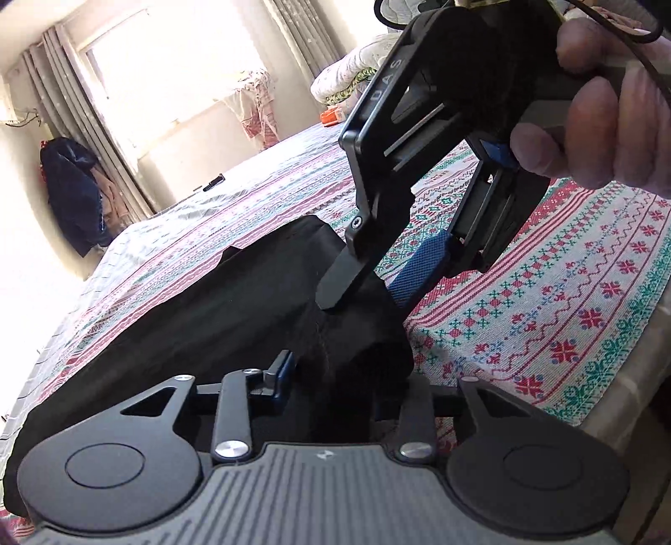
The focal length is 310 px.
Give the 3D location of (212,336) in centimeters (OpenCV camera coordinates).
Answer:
(-9.6, 4.1, 24.9)

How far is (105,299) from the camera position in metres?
0.62

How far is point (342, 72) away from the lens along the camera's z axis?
1.16 metres

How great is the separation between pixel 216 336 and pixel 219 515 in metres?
0.22

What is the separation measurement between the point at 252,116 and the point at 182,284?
2293 millimetres

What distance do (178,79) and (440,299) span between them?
2841 mm

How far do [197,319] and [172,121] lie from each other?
2.60m

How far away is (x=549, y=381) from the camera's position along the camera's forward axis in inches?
4.35

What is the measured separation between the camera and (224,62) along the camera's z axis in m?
2.05

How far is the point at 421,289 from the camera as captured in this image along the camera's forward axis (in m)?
0.15

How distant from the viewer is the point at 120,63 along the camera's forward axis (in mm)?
1699

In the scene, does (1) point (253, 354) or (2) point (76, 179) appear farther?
(2) point (76, 179)

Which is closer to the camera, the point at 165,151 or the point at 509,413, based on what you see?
the point at 509,413

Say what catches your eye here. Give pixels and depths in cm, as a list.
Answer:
- dark coat (71, 189): 163.2 cm
- patterned bedspread (566, 302): 13.7 cm
- black pants (201, 319): 27.8 cm

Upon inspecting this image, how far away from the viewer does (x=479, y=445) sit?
2.25 inches

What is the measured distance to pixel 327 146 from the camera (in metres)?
0.83

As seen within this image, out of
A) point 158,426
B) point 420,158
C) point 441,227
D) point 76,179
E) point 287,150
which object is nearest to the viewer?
point 158,426

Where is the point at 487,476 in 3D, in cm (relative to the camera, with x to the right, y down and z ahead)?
(3.2, 3.8, 4.8)
